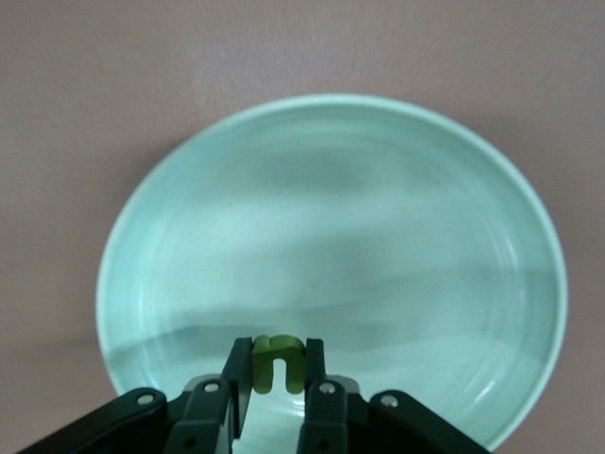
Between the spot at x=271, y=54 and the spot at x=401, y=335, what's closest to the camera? The spot at x=271, y=54
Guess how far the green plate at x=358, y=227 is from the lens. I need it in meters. 0.164 meters
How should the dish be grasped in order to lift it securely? Grip it by the rim and keep it level
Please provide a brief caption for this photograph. Robot gripper holding an object above a plate
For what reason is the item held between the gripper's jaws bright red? The item held between the jaws is not red; it is green.
